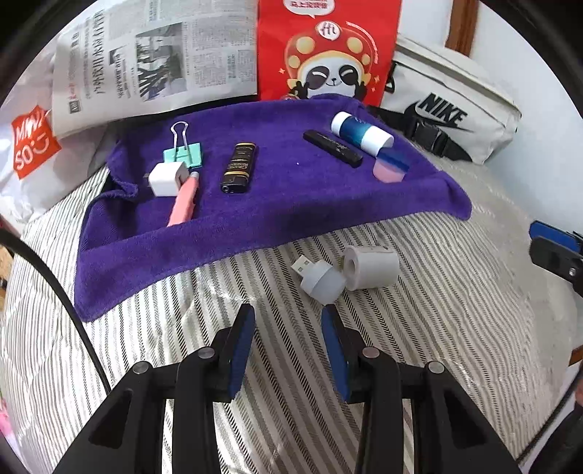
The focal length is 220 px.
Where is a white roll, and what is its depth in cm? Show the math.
Pixel: (370, 268)
Edge pixels: (371, 246), (371, 288)
Span in the image = 288 - 246 = 42 px
Physical span ≈ 2.6 cm
Depth = focal length * physical span / span in the image = 220 * 2.6 / 42 = 13.6 cm
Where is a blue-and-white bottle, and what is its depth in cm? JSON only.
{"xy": [360, 134], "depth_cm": 22.5}
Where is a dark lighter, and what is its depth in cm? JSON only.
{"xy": [238, 167], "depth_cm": 19.2}
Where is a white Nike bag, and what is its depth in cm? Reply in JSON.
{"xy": [447, 112], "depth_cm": 26.0}
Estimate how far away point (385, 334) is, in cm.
13.0
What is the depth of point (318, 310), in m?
0.139
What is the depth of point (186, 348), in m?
0.119
